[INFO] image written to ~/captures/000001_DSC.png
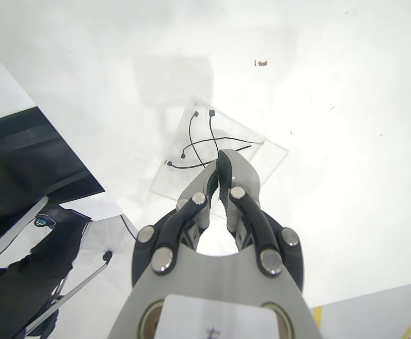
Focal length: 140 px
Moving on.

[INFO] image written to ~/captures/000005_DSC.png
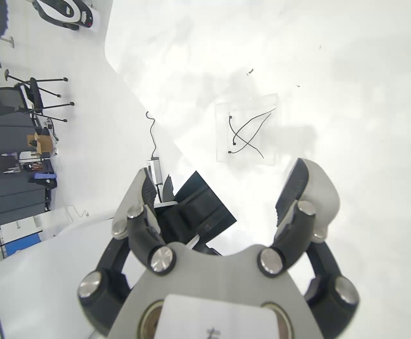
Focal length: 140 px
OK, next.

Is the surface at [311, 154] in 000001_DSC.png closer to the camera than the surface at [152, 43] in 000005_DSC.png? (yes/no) Yes
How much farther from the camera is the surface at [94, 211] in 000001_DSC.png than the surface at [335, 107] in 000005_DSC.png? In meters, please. 0.391 metres
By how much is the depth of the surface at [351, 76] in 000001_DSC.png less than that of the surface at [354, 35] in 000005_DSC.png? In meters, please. 0.023 metres
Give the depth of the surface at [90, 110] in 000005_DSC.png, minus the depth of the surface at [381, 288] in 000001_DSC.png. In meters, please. 1.819 metres
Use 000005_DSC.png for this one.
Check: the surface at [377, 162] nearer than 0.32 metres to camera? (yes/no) Yes
